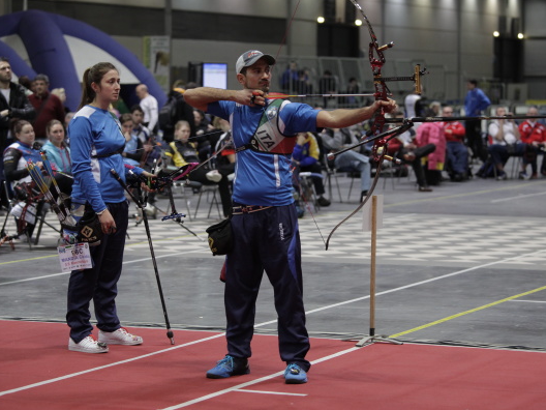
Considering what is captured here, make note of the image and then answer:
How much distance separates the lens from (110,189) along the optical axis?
7074mm

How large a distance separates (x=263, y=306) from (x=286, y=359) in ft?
8.36

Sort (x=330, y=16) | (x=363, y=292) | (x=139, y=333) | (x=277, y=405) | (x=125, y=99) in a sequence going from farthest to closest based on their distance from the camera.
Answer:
(x=330, y=16), (x=125, y=99), (x=363, y=292), (x=139, y=333), (x=277, y=405)

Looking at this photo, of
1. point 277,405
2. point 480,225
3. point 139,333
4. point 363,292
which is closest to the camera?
point 277,405

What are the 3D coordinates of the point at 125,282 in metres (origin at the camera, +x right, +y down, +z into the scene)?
(-1.29, 0.68, 10.00)

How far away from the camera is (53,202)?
8205 millimetres

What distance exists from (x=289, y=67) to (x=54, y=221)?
50.6 ft

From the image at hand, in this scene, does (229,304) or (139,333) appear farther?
(139,333)

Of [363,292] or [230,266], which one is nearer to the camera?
[230,266]

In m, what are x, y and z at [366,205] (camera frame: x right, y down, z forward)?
(0.62, 0.00, 7.49)

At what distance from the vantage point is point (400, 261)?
37.0ft

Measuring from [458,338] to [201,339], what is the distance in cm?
166

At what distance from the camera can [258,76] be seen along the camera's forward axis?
6.24 meters

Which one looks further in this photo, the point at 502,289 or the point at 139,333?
the point at 502,289

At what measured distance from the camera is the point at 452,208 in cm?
1691

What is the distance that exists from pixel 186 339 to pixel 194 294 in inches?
74.7

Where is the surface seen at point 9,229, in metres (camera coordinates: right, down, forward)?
(-3.27, 0.30, 14.18)

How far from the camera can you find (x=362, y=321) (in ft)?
26.2

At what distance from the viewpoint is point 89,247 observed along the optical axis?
22.8 ft

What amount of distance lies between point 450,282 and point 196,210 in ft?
20.9

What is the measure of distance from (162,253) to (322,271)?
2190mm

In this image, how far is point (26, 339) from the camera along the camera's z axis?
7455 mm

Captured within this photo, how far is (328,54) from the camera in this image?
38339 millimetres
